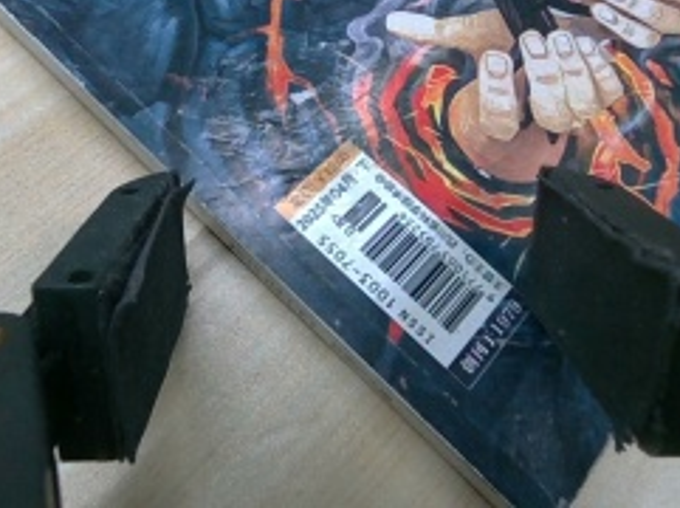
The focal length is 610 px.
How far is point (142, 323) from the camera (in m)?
0.073
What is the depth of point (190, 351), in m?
0.106
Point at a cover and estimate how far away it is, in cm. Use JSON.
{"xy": [371, 18], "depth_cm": 12.3}
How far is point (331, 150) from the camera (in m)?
0.103
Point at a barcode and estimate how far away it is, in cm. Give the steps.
Location: (396, 246)
Opposite edges: (376, 231), (468, 315)
Span in pixels = √((468 − 376)² + (315 − 231)²) = 125 px
Physical span ≈ 2.0 cm
Depth = focal length × physical span ÷ span in pixels = 610 × 2.0 ÷ 125 = 9.8 cm
